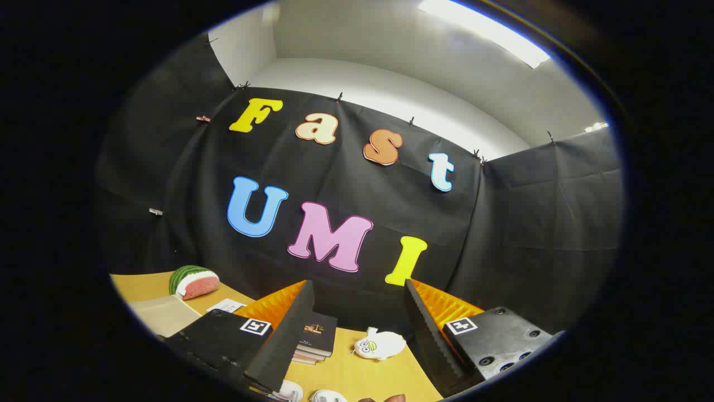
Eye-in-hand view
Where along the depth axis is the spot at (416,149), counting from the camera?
The depth is 39.7 inches.
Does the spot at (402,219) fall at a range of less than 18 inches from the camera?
no
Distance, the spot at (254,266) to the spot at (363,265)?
approx 21.7 inches
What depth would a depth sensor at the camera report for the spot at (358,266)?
33.0 inches.
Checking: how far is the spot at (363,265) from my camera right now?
The camera is 33.2 inches from the spot at (363,265).
